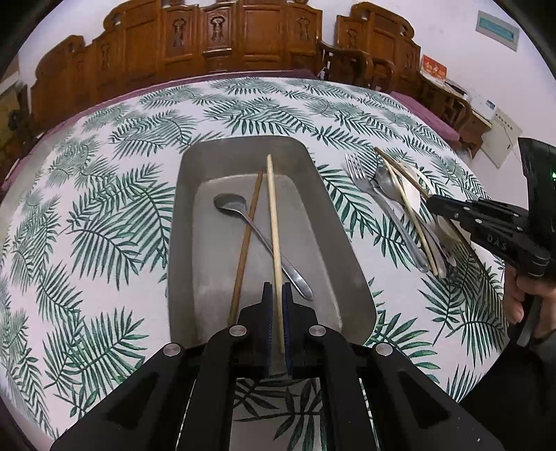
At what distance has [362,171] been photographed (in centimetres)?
27.2

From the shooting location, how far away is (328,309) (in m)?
0.167

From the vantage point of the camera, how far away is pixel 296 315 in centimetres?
9.2

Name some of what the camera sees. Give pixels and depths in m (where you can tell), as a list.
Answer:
- dark chopstick [247,240]: 0.195 m
- light chopstick [274,222]
- metal tray [331,246]: 0.176 m

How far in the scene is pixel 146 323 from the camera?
0.145 metres

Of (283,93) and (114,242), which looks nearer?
(114,242)

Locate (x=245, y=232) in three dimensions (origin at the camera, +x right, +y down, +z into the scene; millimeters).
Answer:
(-30, -3, 199)

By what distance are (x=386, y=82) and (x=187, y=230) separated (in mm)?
950

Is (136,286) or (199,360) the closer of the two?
(199,360)

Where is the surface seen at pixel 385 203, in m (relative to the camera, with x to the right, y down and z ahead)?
(0.135, -0.041, 0.241)

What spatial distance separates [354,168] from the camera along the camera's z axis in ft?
0.910

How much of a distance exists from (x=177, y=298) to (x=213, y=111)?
0.366m

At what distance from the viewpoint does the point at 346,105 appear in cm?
42.9

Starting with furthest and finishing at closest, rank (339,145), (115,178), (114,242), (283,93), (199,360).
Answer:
1. (283,93)
2. (339,145)
3. (115,178)
4. (114,242)
5. (199,360)

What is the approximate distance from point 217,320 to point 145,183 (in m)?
0.198

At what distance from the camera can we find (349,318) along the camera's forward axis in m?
0.154

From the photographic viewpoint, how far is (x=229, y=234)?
198 mm

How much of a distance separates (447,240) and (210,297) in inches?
11.60
